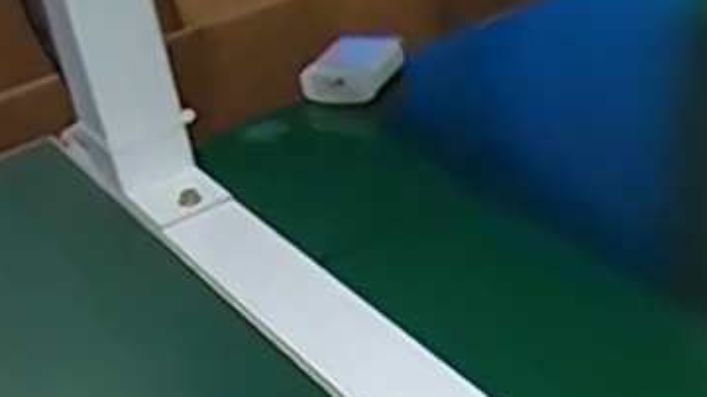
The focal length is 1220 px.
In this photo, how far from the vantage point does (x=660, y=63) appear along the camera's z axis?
0.866 m

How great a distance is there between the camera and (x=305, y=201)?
0.696m

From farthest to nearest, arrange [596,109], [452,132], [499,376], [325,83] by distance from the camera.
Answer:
[499,376] > [596,109] > [452,132] > [325,83]

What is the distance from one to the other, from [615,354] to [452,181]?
0.275 meters

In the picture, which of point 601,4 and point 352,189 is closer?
point 352,189

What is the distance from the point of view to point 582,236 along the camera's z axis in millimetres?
898

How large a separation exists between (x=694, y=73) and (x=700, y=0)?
57mm

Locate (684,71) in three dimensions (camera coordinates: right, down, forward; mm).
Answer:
(238, -91, 867)

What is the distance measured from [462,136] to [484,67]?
4.8cm

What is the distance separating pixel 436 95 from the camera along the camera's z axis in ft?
2.390

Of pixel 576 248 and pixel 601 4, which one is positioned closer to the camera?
pixel 601 4

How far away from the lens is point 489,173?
80.8cm

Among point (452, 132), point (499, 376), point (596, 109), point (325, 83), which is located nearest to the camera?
point (325, 83)

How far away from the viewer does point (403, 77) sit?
0.696 m

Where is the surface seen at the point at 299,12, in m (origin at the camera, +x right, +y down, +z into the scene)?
(-0.052, -0.179, 1.181)

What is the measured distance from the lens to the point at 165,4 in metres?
1.787

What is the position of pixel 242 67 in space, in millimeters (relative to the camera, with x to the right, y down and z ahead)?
(-104, -123, 1155)

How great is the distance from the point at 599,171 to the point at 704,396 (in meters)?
0.266

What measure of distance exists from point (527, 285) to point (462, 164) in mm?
151

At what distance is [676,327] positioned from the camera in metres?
0.977

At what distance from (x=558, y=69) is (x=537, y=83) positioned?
0.073 ft

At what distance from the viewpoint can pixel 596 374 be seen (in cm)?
97.2

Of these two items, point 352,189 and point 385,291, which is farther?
point 385,291
